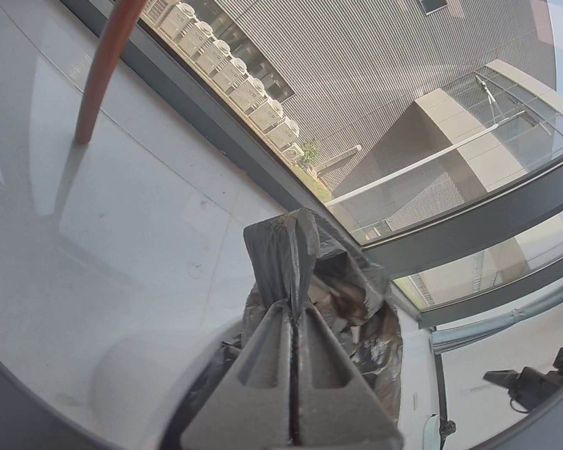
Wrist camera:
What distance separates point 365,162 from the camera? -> That's 61.5 centimetres.
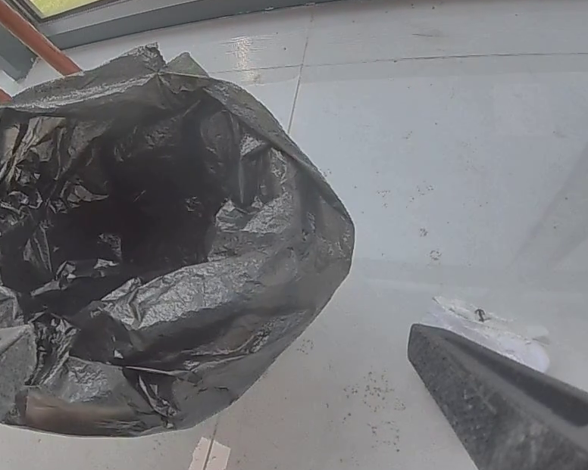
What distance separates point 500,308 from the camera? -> That's 38.6 centimetres.
